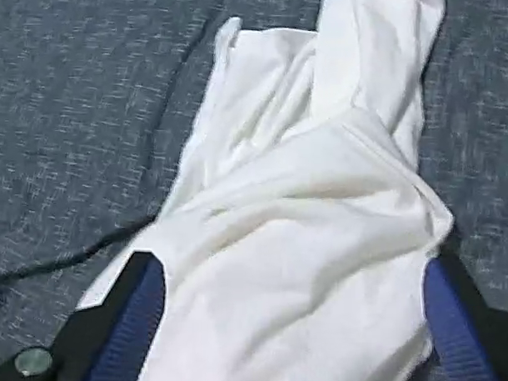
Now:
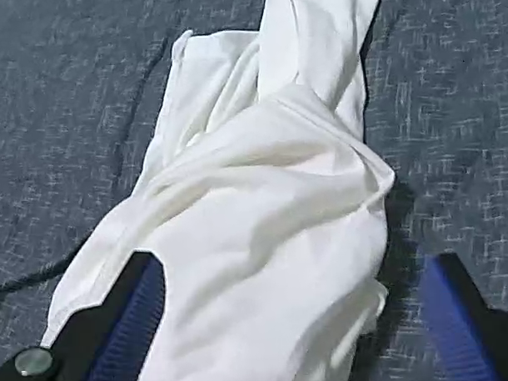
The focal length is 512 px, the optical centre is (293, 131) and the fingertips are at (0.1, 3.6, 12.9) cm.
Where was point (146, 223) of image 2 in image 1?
[200, 249]
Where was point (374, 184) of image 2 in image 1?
[431, 226]
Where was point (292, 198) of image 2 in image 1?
[355, 239]
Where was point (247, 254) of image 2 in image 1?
[307, 297]
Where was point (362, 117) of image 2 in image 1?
[418, 144]
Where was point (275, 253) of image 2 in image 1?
[330, 293]
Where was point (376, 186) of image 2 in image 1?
[432, 228]
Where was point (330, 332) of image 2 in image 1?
out of view
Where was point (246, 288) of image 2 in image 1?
[300, 329]
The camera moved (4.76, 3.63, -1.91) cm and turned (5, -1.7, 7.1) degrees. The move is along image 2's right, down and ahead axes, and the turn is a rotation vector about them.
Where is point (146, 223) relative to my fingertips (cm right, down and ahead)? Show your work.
Same point in image 1: (200, 249)
Lens distortion: small
Without the rotation = (200, 249) rotated by (-5, 1.7, -7.1) degrees = (232, 306)
Parallax in x = 232 − 146 = 86 px
Pixels from centre = 232 − 293 = -61 px
Depth = (focal length × move right − pixels from centre × move ahead) / parallax = (512 × 4.76 − (-61) × (-1.91)) / 86 = (2437.12 − 116.51) / 86 = 2320.61 / 86 = 27.0 cm
Right of the camera ≈ -8.0 cm
Down from the camera ≈ 5.0 cm
Offset = (right, down, depth) − fingertips = (-8.0, 5.0, 27.0) − (0.1, 3.6, 12.9) = (-8.1, 1.4, 14.1) cm
Between the fingers? no
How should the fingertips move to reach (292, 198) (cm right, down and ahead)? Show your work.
Same point in image 1: (355, 239)
Lens distortion: small
Without the rotation = (355, 239) rotated by (-5, 1.7, -7.1) degrees = (388, 277)
Parallax in x = 388 − 292 = 96 px
Pixels from centre = 388 − 293 = 95 px
Depth = (focal length × move right − pixels from centre × move ahead) / parallax = (512 × 4.76 − 95 × (-1.91)) / 96 = (2437.12 − (-181.45)) / 96 = 2618.57 / 96 = 27.3 cm
Right of the camera = (x − centre x) × depth / focal length = (292 − 293) × 27.3 / 512 = -0.1 cm
Down from the camera = (y − centre y) × depth / focal length = (198 − 131) × 27.3 / 512 = 3.6 cm
Offset = (right, down, depth) − fingertips = (-0.1, 3.6, 27.3) − (0.1, 3.6, 12.9) = (-0.2, 0.0, 14.4) cm
Between the fingers? no
